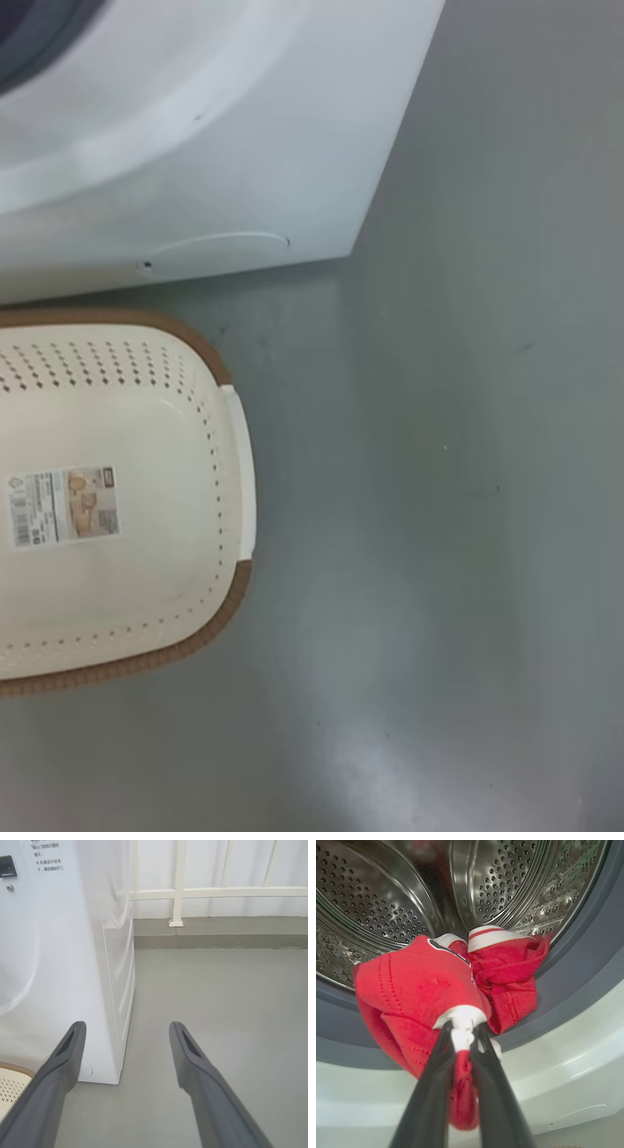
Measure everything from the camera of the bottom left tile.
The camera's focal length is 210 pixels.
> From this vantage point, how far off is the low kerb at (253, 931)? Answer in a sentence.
Measured from the camera, the low kerb at (253, 931) is 99.7cm away.
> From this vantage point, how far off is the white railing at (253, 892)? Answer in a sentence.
Measured from the camera, the white railing at (253, 892) is 96.4cm away.
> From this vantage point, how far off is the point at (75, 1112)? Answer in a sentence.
Measured from the camera, the point at (75, 1112) is 42.7cm away.
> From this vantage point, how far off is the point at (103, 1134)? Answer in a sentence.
Measured from the camera, the point at (103, 1134) is 39.9cm away.
